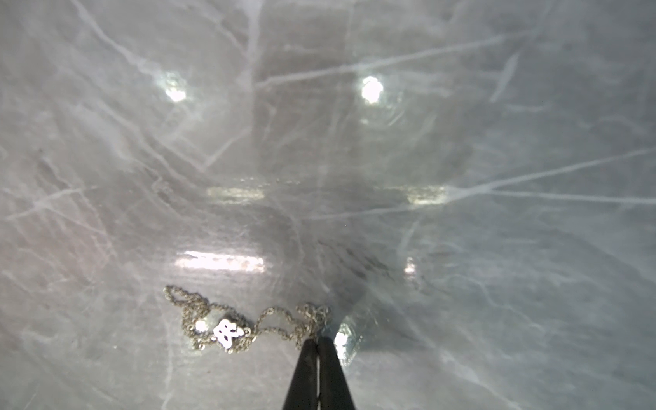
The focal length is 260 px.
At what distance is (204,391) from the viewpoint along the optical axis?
11.2cm

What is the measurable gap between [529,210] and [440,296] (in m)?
0.04

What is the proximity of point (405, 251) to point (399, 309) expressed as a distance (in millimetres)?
22

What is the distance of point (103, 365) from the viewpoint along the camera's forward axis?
0.357ft

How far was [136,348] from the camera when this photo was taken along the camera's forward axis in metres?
0.10

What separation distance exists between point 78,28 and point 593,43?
0.448 ft

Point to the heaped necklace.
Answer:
(227, 330)

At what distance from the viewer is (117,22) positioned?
0.07 metres

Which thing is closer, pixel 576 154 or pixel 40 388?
pixel 576 154

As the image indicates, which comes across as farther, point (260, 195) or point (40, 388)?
point (40, 388)

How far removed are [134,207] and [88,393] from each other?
94mm

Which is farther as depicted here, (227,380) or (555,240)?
(227,380)

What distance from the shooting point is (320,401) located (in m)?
0.07

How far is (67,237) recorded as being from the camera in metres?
0.09

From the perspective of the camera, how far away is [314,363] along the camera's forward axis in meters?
0.08

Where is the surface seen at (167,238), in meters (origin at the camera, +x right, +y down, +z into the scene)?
(-0.056, 0.011, 0.089)

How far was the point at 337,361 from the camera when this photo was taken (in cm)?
8.1

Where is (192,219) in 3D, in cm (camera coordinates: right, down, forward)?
(-4.6, 0.4, 8.6)
